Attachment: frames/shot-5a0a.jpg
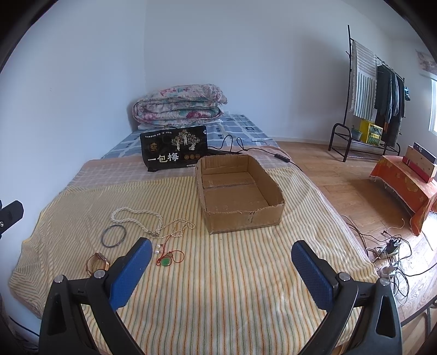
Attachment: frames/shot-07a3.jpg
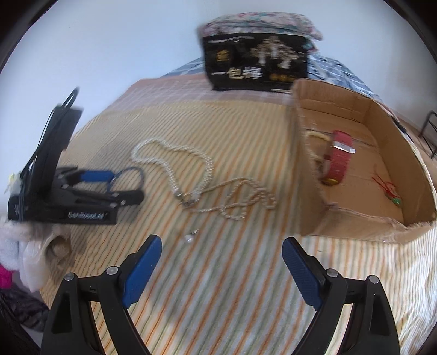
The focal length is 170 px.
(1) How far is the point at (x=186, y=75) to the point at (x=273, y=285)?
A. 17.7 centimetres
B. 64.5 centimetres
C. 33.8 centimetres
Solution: B
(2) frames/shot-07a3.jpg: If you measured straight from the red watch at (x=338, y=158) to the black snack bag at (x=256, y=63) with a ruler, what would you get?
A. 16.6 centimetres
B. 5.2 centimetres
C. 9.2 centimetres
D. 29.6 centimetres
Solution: D
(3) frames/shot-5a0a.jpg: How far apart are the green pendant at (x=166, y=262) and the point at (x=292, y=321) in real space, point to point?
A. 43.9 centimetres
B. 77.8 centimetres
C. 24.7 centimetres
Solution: C
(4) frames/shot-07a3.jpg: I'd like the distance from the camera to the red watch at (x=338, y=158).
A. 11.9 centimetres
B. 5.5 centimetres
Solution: A
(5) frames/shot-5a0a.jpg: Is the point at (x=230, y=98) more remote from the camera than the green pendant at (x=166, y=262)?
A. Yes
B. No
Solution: A
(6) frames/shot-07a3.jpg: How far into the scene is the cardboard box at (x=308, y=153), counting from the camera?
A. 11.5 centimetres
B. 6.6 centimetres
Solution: A
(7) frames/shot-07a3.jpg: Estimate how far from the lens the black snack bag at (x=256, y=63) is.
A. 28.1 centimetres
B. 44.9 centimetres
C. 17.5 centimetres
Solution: A
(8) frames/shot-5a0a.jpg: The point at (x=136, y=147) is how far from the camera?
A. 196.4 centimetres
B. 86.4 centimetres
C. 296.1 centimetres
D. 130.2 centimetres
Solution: B
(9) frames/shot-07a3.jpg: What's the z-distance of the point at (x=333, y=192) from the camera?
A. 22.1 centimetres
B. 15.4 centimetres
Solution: B
